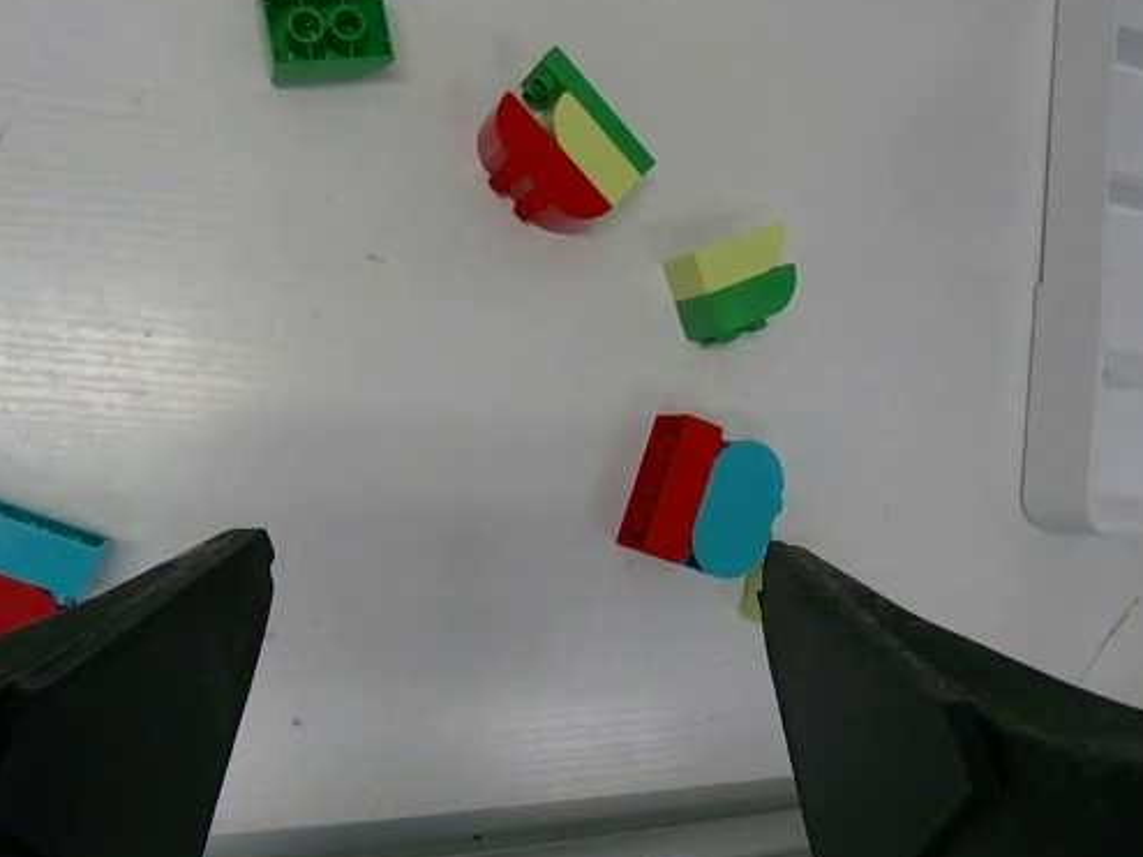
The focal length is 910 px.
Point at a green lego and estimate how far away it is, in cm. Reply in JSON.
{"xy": [324, 26], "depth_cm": 35.6}
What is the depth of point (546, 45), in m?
0.40
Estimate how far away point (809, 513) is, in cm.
45.3
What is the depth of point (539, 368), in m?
0.40
